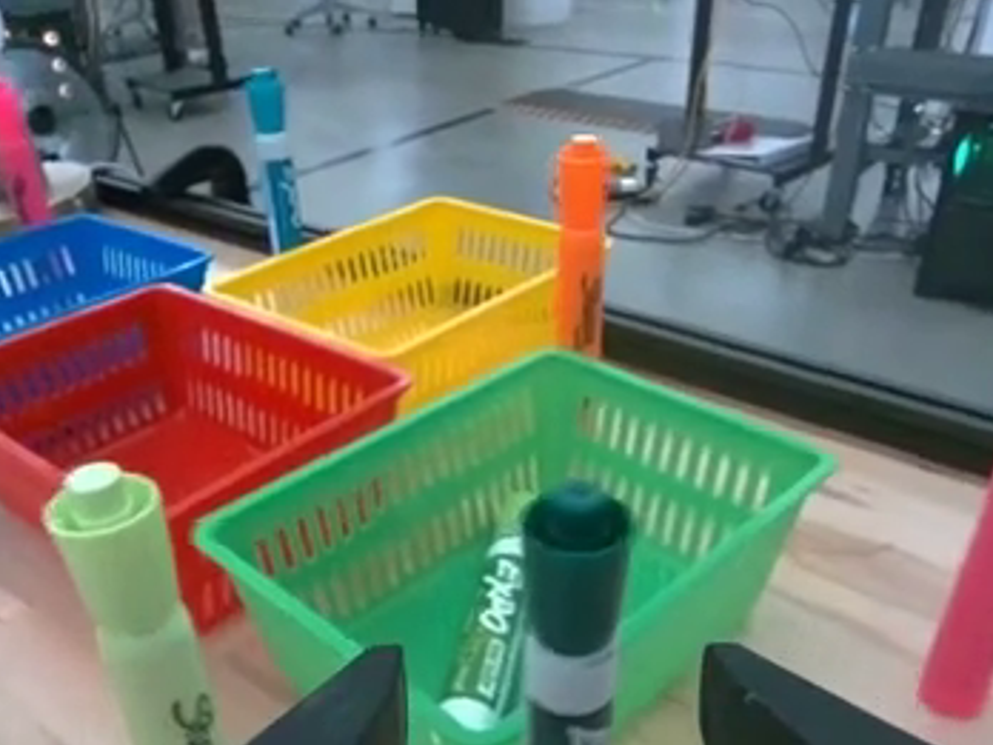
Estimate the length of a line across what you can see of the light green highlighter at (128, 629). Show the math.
Physical size ~ 1.6 cm
Endpoints: (97, 642), (185, 608)
Apparent size = sqrt((185 - 97)**2 + (642 - 608)**2) = 94 px
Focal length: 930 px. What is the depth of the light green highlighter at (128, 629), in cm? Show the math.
Depth = focal length * physical size / apparent size = 930 * 1.6 / 94 = 15.8 cm
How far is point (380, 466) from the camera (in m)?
0.287
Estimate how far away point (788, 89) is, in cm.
381.8
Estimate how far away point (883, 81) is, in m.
2.573
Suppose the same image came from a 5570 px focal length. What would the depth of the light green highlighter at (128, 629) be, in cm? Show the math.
Depth = focal length * physical size / apparent size = 5570 * 1.6 / 94 = 94.8 cm
